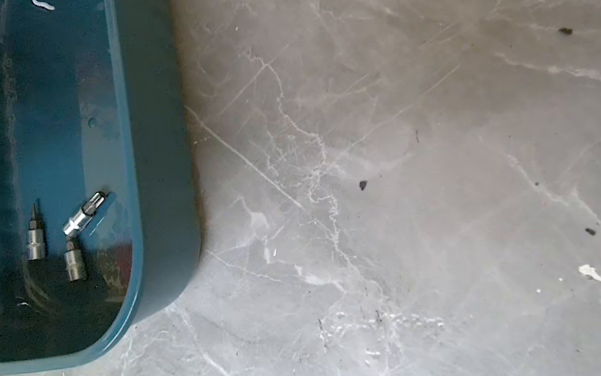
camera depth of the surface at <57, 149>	11 inches
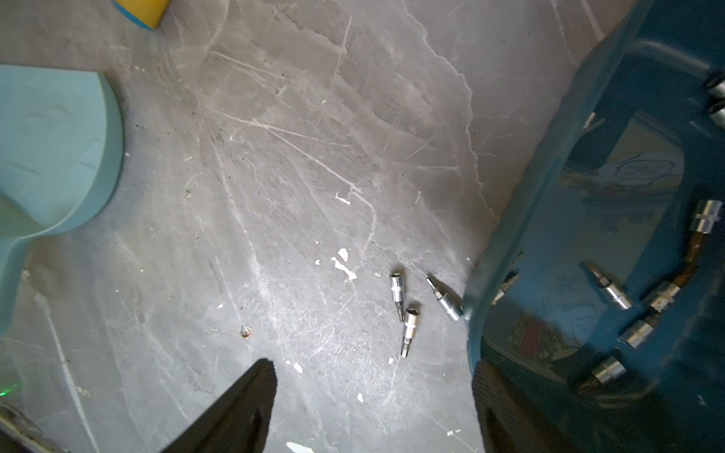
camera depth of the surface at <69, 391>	9 inches
